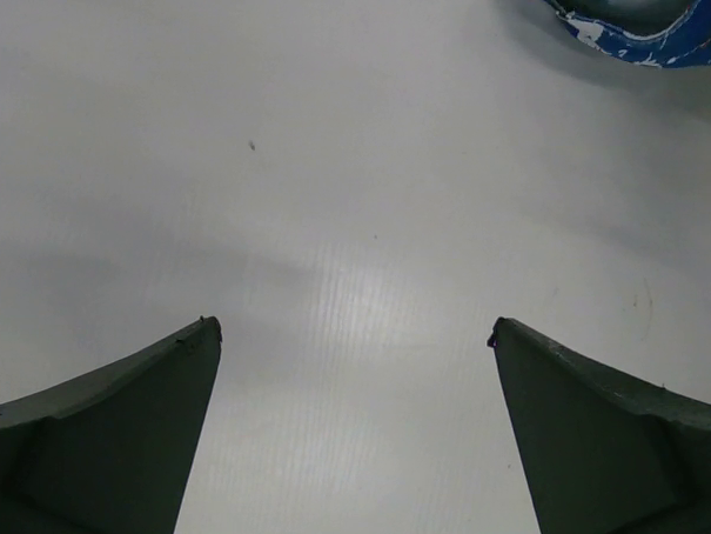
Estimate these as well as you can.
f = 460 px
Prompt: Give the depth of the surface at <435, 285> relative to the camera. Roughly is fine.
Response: About 0.29m.

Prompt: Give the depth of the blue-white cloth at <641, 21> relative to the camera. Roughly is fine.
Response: About 0.29m.

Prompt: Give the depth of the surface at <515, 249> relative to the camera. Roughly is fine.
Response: About 0.31m.

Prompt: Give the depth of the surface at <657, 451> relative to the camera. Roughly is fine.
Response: About 0.07m.

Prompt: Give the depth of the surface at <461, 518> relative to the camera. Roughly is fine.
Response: About 0.30m.

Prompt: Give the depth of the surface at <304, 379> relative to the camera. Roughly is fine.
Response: About 0.27m.

